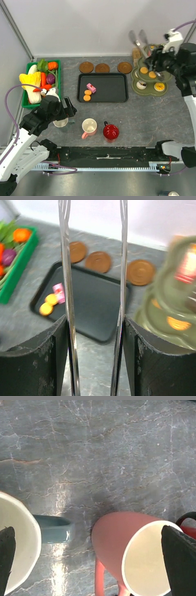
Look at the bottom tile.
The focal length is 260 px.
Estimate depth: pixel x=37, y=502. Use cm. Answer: 30.0 cm from the camera.
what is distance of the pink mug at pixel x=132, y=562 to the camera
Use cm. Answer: The camera is 29.1 cm from the pink mug at pixel x=132, y=562.
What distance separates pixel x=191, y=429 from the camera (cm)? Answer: Approximately 38.3 cm.
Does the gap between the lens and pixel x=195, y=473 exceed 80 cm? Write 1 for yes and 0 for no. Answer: 0
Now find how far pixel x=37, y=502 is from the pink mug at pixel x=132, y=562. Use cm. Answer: 13.1 cm
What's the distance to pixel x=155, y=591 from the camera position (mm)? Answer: It's 265 mm away.
